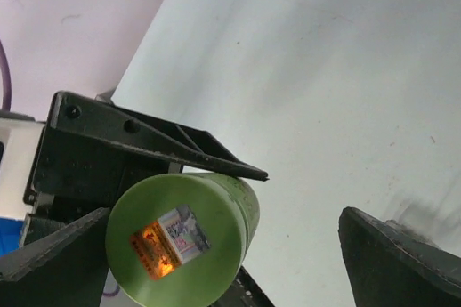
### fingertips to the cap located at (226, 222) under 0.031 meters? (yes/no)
yes

